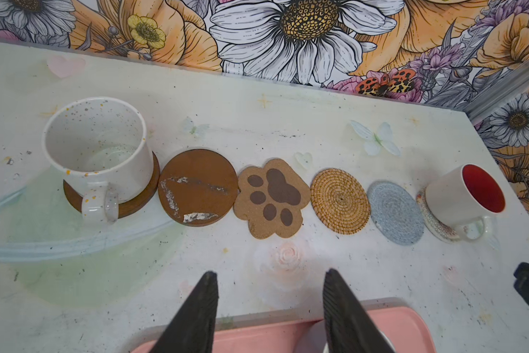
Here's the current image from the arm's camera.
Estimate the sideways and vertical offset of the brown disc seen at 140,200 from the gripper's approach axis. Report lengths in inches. 6.5 in to the left, 4.3 in down.
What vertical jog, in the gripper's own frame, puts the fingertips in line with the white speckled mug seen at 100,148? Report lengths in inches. 2.2 in down.
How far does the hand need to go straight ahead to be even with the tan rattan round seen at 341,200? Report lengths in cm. Approx. 26.4 cm.
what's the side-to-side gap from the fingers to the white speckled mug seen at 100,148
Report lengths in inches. 8.6 in to the left.
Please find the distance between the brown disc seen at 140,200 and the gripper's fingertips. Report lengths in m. Approx. 0.277 m.
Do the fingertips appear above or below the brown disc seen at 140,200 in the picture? Below.
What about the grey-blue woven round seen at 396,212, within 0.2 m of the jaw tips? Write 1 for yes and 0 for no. 0
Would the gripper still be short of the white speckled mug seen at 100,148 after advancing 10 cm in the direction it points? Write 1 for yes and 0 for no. 1
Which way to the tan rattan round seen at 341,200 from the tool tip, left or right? Right.
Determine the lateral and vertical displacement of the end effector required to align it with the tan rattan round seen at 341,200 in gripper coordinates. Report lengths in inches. 4.8 in to the right, 6.6 in down.
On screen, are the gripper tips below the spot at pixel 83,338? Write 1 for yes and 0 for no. 0.
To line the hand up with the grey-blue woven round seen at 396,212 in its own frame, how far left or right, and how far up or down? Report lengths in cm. 22.1 cm to the right, 19.6 cm down.
